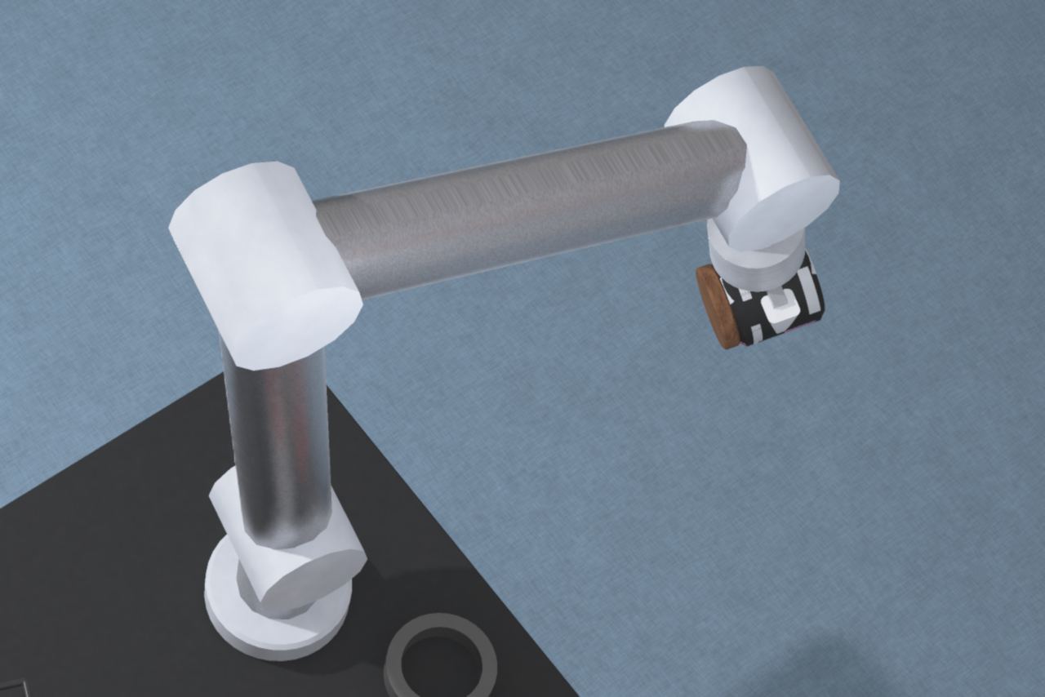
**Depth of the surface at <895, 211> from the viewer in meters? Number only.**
3.68

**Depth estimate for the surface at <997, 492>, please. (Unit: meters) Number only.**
3.50

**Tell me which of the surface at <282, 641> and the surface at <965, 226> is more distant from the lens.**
surface at <965, 226>

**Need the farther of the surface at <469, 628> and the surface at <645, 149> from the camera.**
surface at <469, 628>

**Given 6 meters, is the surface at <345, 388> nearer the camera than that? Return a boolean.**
true

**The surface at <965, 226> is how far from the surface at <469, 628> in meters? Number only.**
1.32

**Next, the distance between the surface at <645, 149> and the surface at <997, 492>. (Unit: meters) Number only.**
1.45

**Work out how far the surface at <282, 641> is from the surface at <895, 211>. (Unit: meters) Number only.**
1.39

